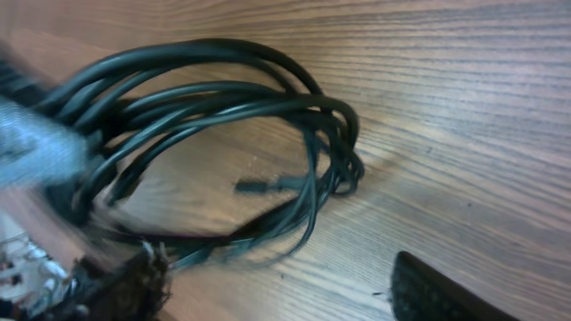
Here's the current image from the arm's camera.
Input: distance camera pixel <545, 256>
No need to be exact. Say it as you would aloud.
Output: Twenty-two centimetres
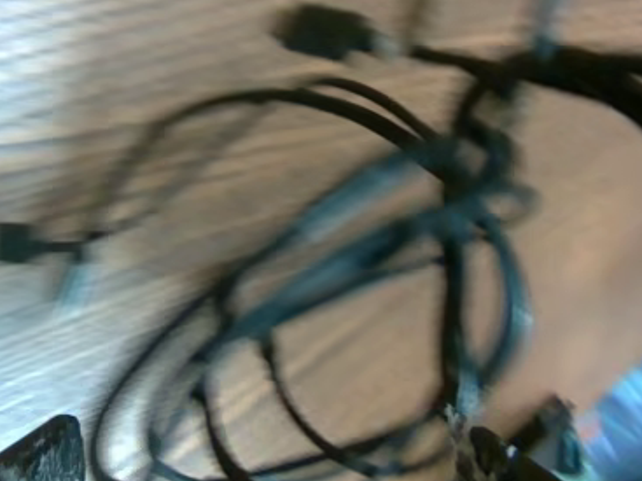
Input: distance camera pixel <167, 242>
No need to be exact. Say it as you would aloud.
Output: Twenty-seven centimetres
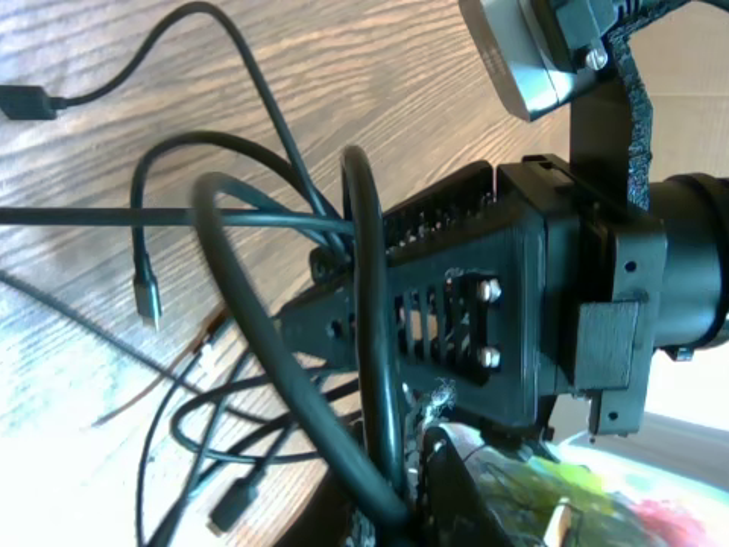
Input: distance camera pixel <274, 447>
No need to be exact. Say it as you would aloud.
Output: Forty-one centimetres
